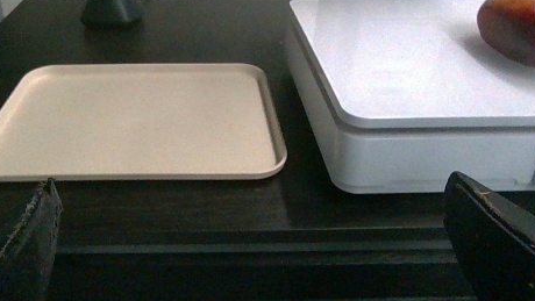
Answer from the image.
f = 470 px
Does the mango seen at 525,29 appear on the left or right relative to the tool tip? The answer is right.
how much further forward from the jaw tips to the mango seen at 525,29 It's 30.1cm.
